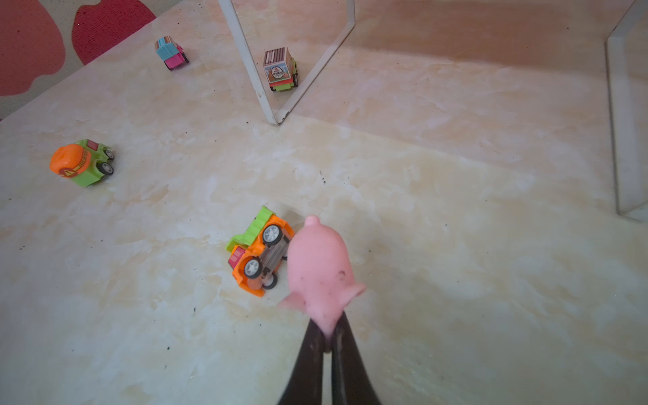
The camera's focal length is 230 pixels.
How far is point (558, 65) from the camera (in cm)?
22.3
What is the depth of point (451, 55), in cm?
25.7
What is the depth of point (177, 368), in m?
0.142
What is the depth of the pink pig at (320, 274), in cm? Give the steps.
True size ≈ 3.1 cm
Edge pixels: (296, 309), (343, 242)
Size in pixels = √((343 - 296)² + (309 - 242)²) = 82 px
Depth = focal length × true size / size in pixels = 230 × 3.1 / 82 = 8.7 cm
